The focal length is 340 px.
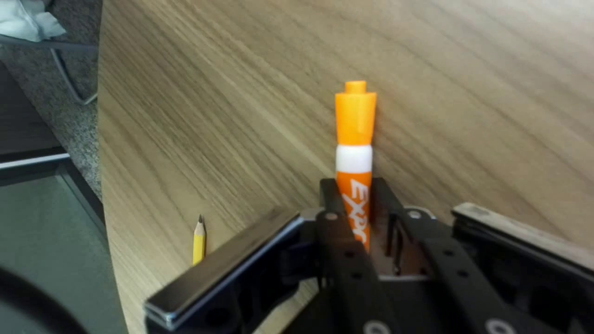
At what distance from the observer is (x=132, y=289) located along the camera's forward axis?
285 millimetres

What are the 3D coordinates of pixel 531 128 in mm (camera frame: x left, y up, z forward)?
(-95, 16, 139)

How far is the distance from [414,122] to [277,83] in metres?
0.076

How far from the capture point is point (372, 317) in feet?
0.238

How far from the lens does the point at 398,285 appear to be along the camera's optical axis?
0.311 ft

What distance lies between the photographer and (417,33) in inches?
5.95

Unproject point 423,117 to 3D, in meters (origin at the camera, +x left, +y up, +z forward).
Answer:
(-0.058, 0.024, 0.157)

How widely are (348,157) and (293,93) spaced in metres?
0.051

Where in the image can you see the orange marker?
(354,159)

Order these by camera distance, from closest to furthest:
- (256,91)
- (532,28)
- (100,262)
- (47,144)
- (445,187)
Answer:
1. (532,28)
2. (445,187)
3. (256,91)
4. (100,262)
5. (47,144)

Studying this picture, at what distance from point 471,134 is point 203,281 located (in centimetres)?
12.5

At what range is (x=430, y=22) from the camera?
148 millimetres

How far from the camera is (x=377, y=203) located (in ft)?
0.510

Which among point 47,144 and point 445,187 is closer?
point 445,187

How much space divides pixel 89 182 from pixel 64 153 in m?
0.260

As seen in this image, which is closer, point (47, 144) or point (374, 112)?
point (374, 112)

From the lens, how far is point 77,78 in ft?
5.384

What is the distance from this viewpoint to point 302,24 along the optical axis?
0.573ft
